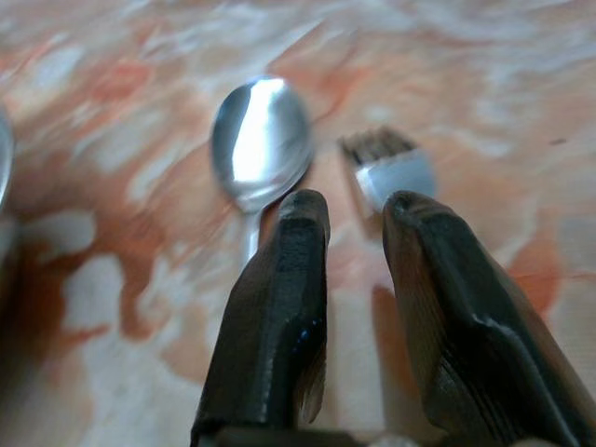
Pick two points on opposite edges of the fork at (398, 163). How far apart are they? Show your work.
Actual span ≈ 2.7 cm
Edges: (352, 179), (426, 155)
Apparent span = √((426 - 352)² + (179 - 155)²) = 78 px
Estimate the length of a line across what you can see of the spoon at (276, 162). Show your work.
Actual span ≈ 3.6 cm
Edges: (217, 181), (312, 152)
Apparent span = √((312 - 217)² + (181 - 152)²) = 99 px
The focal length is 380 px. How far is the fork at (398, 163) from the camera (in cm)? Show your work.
Depth = focal length · actual span / apparent span = 380 · 2.7 / 78 = 13.2 cm
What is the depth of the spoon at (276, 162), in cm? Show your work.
Depth = focal length · actual span / apparent span = 380 · 3.6 / 99 = 13.8 cm
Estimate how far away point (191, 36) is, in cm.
23.3
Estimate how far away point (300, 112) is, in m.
0.142
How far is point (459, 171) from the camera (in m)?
0.139
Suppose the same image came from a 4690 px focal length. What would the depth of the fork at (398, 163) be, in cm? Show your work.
Depth = focal length · actual span / apparent span = 4690 · 2.7 / 78 = 162.3 cm
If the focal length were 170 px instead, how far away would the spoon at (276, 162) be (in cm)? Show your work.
Depth = focal length · actual span / apparent span = 170 · 3.6 / 99 = 6.2 cm
